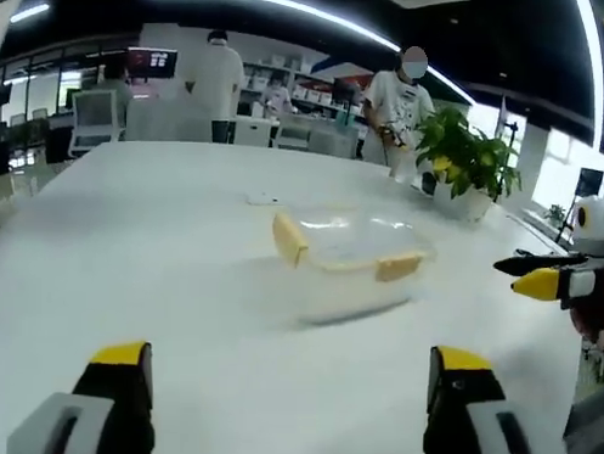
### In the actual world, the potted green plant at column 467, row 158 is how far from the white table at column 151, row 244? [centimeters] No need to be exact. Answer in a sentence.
I get 77 cm.

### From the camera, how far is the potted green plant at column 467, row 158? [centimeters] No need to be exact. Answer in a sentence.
It's roughly 61 cm from the lens.

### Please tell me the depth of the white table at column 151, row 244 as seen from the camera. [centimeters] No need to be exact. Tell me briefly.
Maybe 28 cm.

